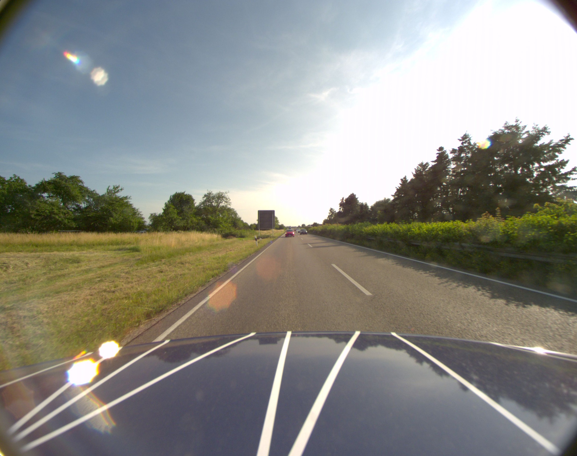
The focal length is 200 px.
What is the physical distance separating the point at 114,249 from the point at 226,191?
36663 mm

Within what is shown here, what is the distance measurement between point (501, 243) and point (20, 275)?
61.8 ft

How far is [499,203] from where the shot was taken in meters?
25.4

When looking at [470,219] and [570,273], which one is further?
[470,219]

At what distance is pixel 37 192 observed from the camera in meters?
37.1

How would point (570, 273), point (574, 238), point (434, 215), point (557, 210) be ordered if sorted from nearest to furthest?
1. point (570, 273)
2. point (574, 238)
3. point (557, 210)
4. point (434, 215)

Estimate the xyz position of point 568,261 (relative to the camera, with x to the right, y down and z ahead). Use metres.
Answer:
(6.57, 0.73, 4.76)

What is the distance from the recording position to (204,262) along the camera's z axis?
37.4 ft

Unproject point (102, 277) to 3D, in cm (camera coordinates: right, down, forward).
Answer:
(-761, 192, 822)

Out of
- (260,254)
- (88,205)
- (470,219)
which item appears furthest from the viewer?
(88,205)

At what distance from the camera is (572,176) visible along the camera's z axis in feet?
79.4

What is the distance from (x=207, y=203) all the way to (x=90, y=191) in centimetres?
2390

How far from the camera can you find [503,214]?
25232 mm

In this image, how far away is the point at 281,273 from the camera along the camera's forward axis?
25.0 feet

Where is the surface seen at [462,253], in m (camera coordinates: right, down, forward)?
(6.60, 0.89, 7.72)

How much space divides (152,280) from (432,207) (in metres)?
43.3

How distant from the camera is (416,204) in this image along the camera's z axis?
1584 inches

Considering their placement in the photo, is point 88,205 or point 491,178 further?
point 88,205

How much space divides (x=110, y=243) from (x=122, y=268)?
12.8 meters

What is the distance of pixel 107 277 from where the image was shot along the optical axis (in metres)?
7.91

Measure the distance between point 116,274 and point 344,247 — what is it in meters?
14.0

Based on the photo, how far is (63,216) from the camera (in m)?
31.1

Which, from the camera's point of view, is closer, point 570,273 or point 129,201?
point 570,273
